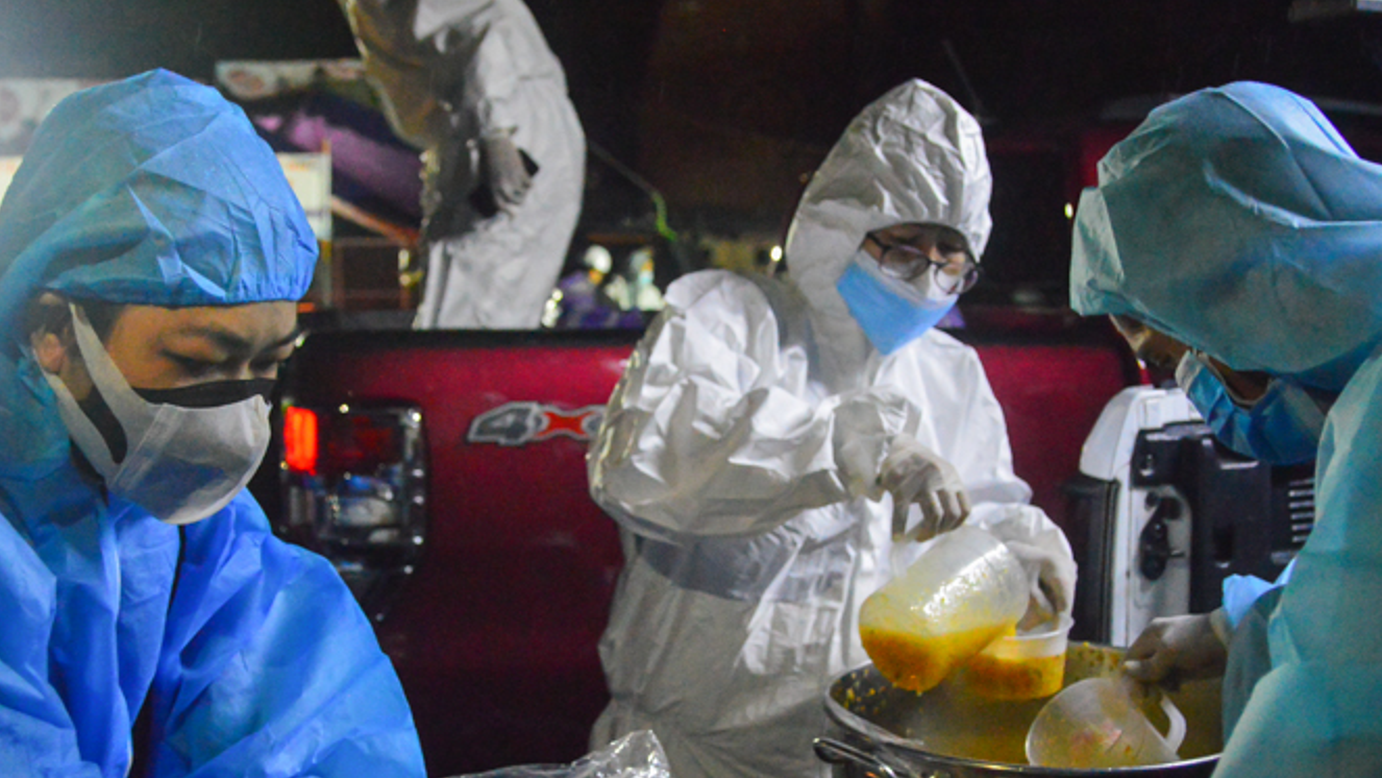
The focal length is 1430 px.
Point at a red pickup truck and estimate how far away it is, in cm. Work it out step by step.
Position in the image: (524, 516)
Opposite edges: (286, 535), (1130, 378)
Apparent size = √((1130 − 286)² + (535 − 378)²) = 858 px
True size ≈ 134.1 cm
Distance from the camera = focal length × true size / apparent size = 1430 × 134.1 / 858 = 223.5 cm
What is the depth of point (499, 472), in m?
2.215
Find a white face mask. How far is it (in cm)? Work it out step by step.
Position in the image: (167, 436)
Opposite edges: (46, 382), (257, 470)
Apparent size = √((257 − 46)² + (470 − 382)²) = 229 px
True size ≈ 18.1 cm
Distance from the camera = focal length × true size / apparent size = 1430 × 18.1 / 229 = 113.0 cm
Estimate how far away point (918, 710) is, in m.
1.450
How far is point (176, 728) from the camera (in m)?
1.204
